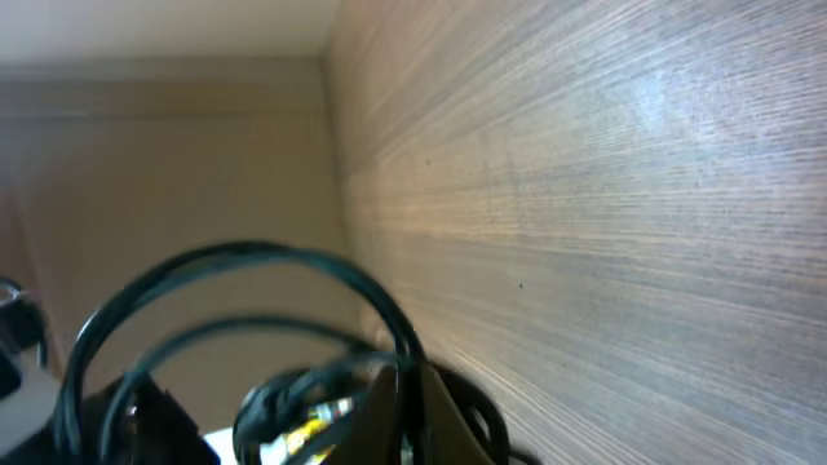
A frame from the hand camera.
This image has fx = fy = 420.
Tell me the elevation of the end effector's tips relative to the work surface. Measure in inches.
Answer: 6.9
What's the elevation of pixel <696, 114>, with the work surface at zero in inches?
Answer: 0.0
